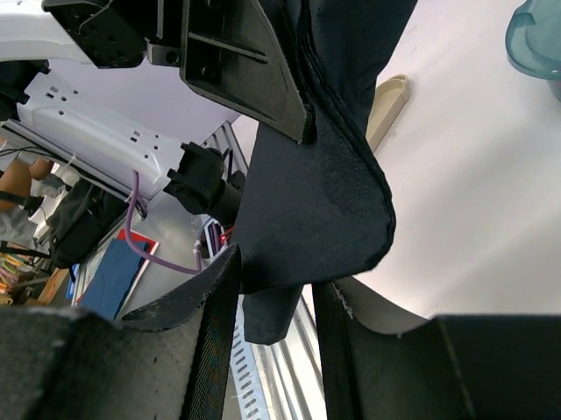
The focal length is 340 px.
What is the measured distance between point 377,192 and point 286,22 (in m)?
0.073

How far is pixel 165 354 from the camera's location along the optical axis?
0.174ft

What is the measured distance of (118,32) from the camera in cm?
24.0

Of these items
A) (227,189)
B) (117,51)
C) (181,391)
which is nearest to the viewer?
(181,391)

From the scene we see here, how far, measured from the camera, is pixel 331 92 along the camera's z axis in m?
0.113

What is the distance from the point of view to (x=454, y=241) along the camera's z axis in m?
0.341

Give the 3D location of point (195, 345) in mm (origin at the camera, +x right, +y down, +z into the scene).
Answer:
(-18, 28, 70)

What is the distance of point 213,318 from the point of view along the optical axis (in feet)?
0.289

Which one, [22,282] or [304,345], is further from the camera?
[22,282]

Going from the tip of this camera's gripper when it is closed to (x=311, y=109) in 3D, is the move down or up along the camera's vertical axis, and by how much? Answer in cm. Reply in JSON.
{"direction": "up", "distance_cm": 5.3}

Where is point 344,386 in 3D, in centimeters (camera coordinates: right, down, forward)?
(1.3, 3.7, 7.1)

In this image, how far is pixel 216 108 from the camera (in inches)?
31.19

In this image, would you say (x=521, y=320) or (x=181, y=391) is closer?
(x=521, y=320)

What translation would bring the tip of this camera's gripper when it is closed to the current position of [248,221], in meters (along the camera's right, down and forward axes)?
(-0.013, -0.012, 0.009)

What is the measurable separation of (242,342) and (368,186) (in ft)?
1.305

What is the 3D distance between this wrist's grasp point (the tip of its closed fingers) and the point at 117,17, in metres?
0.199

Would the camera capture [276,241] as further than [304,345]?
No

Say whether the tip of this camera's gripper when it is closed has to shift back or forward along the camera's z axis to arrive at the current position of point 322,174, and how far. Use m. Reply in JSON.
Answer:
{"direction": "back", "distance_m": 0.029}

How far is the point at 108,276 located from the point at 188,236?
0.248 m

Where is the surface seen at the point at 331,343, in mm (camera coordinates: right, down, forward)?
(13, 34, 87)

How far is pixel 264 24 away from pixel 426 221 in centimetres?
30.5

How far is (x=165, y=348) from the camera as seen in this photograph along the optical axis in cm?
5.2

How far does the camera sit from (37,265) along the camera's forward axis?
308.7 centimetres

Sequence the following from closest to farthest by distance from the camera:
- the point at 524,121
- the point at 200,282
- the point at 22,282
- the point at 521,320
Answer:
the point at 521,320, the point at 200,282, the point at 524,121, the point at 22,282

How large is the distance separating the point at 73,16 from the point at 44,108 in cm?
20.9

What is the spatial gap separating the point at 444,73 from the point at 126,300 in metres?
0.675

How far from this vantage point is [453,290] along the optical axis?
31.9 centimetres
